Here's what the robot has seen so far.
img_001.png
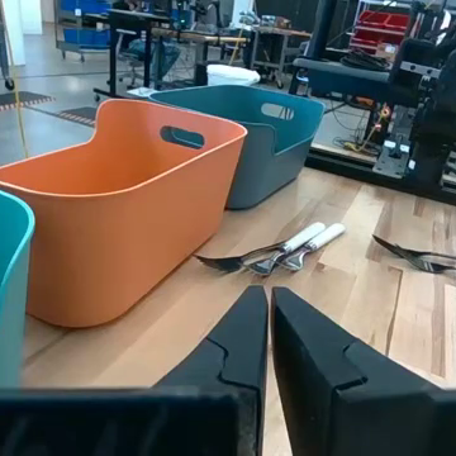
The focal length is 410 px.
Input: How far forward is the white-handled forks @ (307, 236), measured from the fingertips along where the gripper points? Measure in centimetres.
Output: 35.3
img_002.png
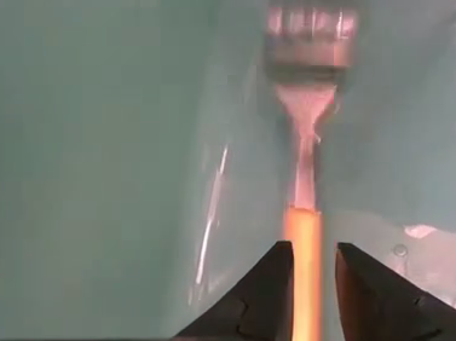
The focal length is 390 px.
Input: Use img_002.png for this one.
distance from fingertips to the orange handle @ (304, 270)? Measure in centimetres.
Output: 0.7
